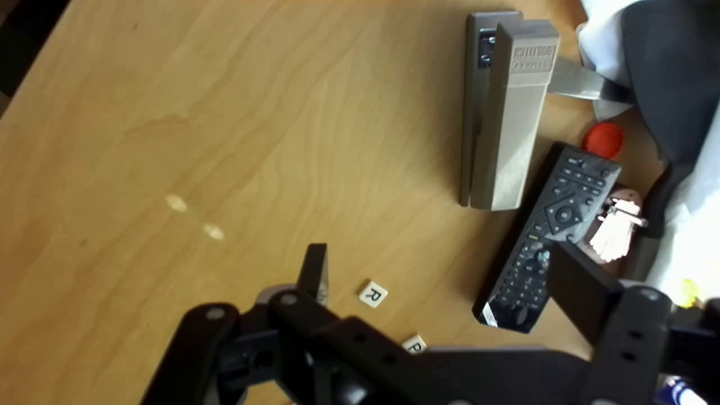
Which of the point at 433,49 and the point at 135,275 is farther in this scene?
the point at 135,275

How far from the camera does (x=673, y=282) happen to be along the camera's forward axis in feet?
1.157

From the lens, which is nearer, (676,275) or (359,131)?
(359,131)

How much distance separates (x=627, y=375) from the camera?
7.7 centimetres

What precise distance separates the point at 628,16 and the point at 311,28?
0.736 feet

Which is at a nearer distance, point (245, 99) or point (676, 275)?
point (245, 99)

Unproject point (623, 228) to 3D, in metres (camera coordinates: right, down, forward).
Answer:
(0.217, 0.019, 0.343)

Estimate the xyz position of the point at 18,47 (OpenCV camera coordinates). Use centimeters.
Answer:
(-21.8, -10.0, 26.2)

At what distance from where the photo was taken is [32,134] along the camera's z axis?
0.275 meters

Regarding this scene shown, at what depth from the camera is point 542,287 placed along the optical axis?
1.130 ft

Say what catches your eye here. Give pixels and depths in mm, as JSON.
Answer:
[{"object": "red disc", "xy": [603, 139], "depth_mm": 329}, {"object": "black spatula", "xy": [672, 72], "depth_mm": 304}, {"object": "black remote", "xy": [535, 253], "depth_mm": 333}, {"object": "brown wooden table", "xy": [253, 141], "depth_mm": 297}, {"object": "grey-brown stapler", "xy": [514, 117], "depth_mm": 286}]

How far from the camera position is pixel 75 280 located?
31.7 cm

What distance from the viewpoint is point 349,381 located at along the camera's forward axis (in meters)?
0.087

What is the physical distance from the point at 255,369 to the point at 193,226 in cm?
22.5

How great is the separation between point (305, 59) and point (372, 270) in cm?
17.6

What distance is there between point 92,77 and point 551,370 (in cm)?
30.1

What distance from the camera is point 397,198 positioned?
33.0 centimetres

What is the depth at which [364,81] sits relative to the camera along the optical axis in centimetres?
29.4
